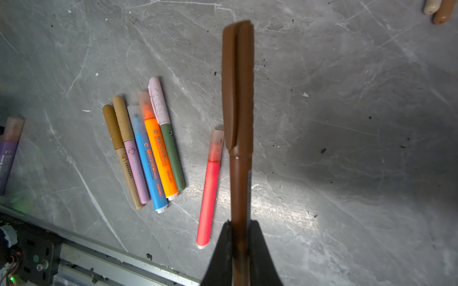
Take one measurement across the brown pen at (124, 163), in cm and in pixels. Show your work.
Actual size ≈ 13.7 cm
Edges: (106, 105), (138, 209)
Size in the image = sqrt((138 - 106)^2 + (209 - 105)^2) = 109 px
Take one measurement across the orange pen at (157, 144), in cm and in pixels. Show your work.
Actual size ≈ 13.2 cm
Edges: (142, 91), (173, 199)
Size in the image = sqrt((173 - 142)^2 + (199 - 91)^2) = 112 px
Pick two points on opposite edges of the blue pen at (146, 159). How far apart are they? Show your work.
Actual size ≈ 13.2 cm
Edges: (131, 105), (162, 211)
Size in the image = sqrt((162 - 131)^2 + (211 - 105)^2) = 110 px
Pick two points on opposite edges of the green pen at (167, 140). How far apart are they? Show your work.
Actual size ≈ 13.8 cm
Edges: (151, 77), (181, 190)
Size in the image = sqrt((181 - 151)^2 + (190 - 77)^2) = 117 px
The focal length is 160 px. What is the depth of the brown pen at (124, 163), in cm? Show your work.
Depth = focal length * actual size / size in the image = 160 * 13.7 / 109 = 20.1 cm
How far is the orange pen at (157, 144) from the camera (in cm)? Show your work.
Depth = focal length * actual size / size in the image = 160 * 13.2 / 112 = 18.9 cm
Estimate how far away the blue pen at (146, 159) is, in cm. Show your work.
Depth = focal length * actual size / size in the image = 160 * 13.2 / 110 = 19.2 cm
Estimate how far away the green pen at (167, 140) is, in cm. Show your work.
Depth = focal length * actual size / size in the image = 160 * 13.8 / 117 = 18.9 cm
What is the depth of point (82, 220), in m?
0.24
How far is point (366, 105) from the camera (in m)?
0.17
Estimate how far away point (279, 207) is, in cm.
18.4
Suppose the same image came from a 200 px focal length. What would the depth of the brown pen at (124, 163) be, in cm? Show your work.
Depth = focal length * actual size / size in the image = 200 * 13.7 / 109 = 25.1 cm
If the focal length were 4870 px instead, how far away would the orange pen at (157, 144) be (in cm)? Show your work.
Depth = focal length * actual size / size in the image = 4870 * 13.2 / 112 = 574.0 cm
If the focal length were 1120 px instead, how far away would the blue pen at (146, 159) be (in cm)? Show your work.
Depth = focal length * actual size / size in the image = 1120 * 13.2 / 110 = 134.4 cm
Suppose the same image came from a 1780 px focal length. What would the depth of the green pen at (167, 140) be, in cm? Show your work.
Depth = focal length * actual size / size in the image = 1780 * 13.8 / 117 = 209.9 cm
